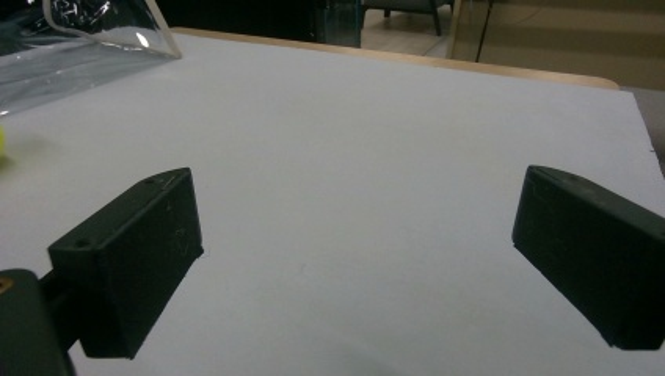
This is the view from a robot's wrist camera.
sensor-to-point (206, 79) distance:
41 centimetres
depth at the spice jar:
no spice jar in view
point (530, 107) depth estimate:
30 centimetres
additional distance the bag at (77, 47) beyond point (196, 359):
25 centimetres
